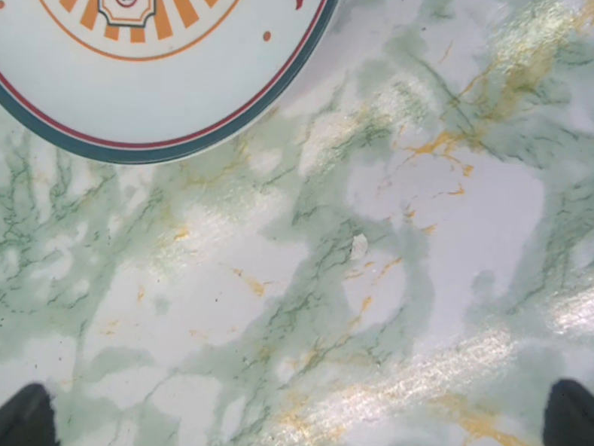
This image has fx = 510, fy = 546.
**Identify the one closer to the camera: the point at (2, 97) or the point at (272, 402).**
the point at (2, 97)

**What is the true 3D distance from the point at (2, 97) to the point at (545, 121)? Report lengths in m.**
0.207m

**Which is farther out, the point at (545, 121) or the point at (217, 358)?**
the point at (217, 358)

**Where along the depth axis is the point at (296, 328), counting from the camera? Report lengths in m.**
0.231m

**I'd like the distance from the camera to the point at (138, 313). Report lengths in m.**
0.257m

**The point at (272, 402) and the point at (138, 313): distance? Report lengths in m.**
0.075m

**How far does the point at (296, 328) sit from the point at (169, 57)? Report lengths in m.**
0.120m

